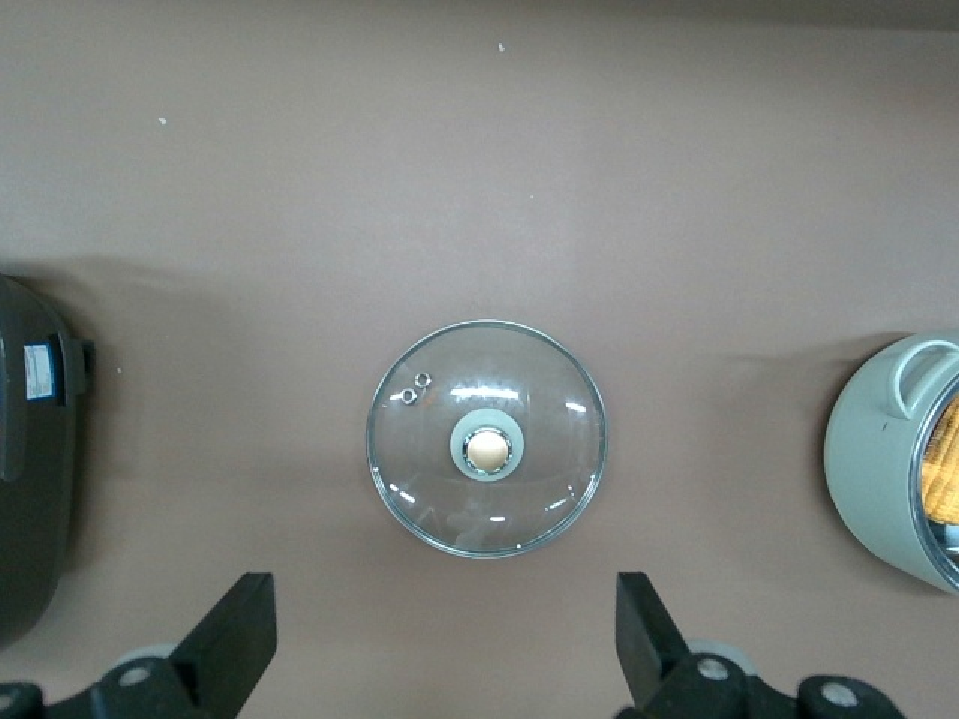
The straight-line distance between the gripper tips and the lid at 487,420 is sixteen inches.
